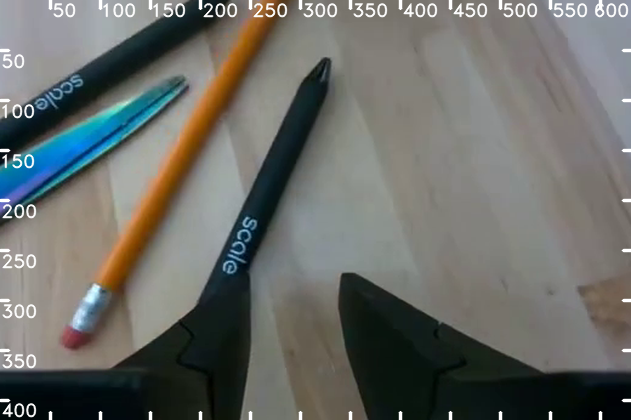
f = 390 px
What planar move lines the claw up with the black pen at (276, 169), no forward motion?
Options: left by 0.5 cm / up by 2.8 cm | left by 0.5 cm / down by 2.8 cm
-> left by 0.5 cm / up by 2.8 cm
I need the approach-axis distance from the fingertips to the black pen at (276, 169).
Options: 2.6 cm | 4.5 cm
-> 2.6 cm
